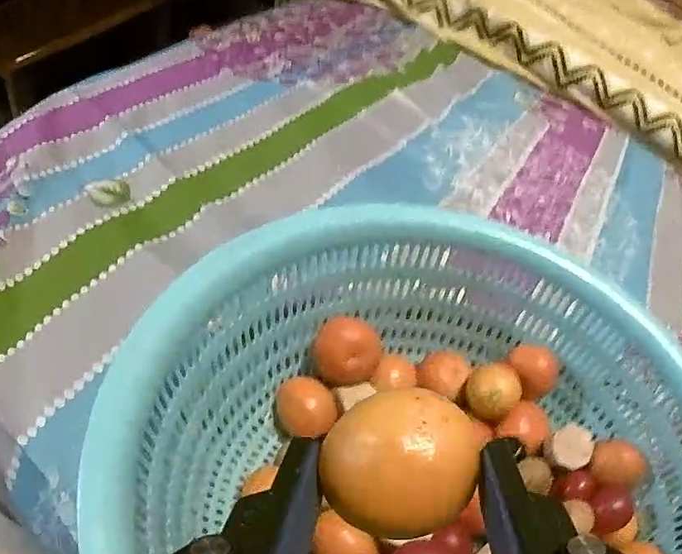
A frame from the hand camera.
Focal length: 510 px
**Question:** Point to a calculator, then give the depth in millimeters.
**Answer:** No calculator in this image.

